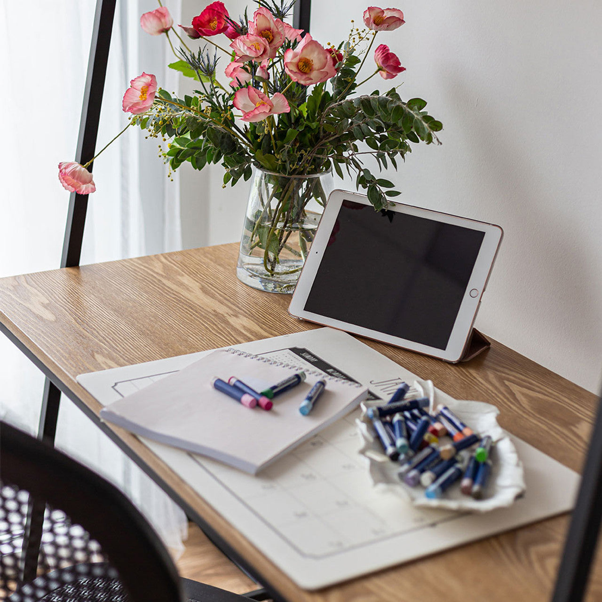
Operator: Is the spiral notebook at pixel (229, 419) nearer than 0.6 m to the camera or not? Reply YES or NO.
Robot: NO
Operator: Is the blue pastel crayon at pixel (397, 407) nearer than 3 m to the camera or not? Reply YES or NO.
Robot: YES
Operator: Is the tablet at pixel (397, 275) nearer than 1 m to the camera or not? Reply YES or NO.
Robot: NO
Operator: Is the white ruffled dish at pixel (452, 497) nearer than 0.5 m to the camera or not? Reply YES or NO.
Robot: NO
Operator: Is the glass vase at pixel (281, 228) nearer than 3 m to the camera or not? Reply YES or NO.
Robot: YES
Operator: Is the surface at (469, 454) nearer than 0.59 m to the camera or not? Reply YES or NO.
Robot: NO
